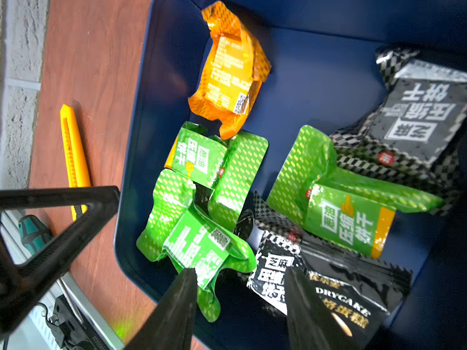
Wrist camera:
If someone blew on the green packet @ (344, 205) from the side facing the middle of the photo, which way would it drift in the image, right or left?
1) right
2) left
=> 1)
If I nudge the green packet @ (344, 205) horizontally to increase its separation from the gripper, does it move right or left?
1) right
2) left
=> 1)
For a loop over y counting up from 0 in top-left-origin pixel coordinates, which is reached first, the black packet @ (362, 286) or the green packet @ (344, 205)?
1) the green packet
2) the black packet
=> 1)
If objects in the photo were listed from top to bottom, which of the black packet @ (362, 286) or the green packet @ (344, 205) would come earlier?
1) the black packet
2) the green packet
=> 2)
